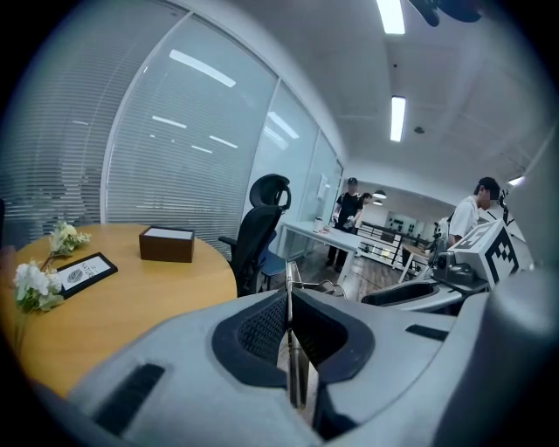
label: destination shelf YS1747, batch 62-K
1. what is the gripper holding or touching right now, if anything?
nothing that i can clearly see
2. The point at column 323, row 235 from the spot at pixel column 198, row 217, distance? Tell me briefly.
roughly 1.29 m
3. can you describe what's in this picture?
a fisheye view over a grey gripper shows an office with a round wooden table holding white flowers, a framed picture and a brown box, plus black chairs, frosted glass walls and a few people in the background.
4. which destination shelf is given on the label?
the destination shelf is YS1747.
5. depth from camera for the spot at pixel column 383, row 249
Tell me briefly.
Estimated at 3.14 m.
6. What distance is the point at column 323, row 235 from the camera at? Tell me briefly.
About 1.51 m.
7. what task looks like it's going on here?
unclear, maybe tidying or arranging tabletop items
